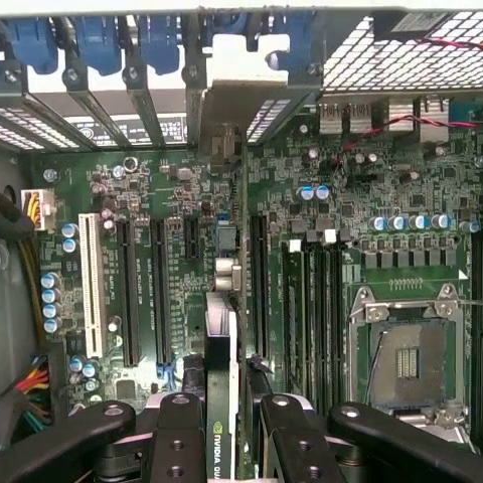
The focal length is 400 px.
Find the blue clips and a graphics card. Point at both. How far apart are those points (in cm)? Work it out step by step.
Blue clips: pixel (34, 44), depth ≈ 12.0 cm
Graphics card: pixel (222, 352), depth ≈ 12.8 cm
Difference in the image plane ≈ 11.2 cm
Depth difference = 12.8 - 12.0 = 0.8 cm
Straight-line distance = √(difference in the image plane² + depth difference²) = √(11.2² + 0.8²) = 11.2 cm
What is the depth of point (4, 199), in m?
0.201
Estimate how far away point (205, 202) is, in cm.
24.5
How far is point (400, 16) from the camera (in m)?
0.105
